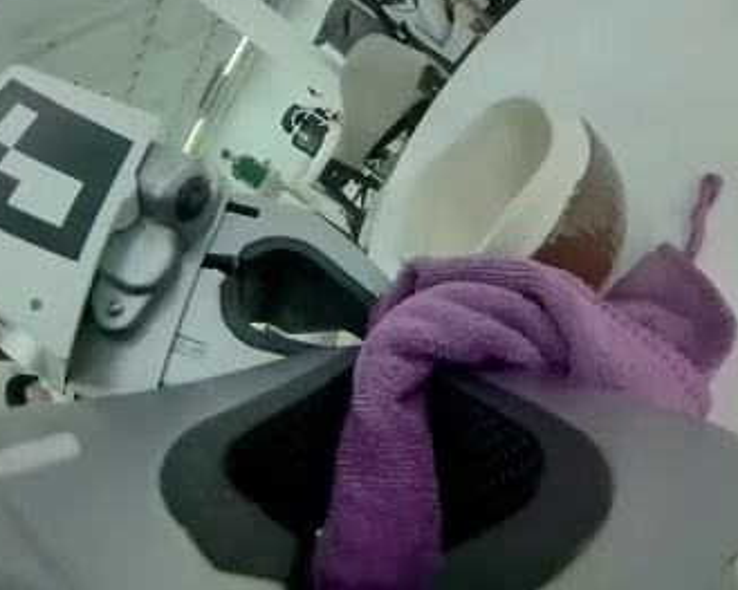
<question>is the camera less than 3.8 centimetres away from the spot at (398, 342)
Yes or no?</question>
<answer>no</answer>
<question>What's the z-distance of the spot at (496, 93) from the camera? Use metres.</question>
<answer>0.293 metres</answer>
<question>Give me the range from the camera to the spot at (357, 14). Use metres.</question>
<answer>1.468 metres</answer>
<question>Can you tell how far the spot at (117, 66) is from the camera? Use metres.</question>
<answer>2.351 metres</answer>
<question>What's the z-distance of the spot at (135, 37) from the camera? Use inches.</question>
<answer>88.3 inches</answer>
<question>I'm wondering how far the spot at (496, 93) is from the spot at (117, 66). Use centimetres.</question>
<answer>376.4 centimetres</answer>
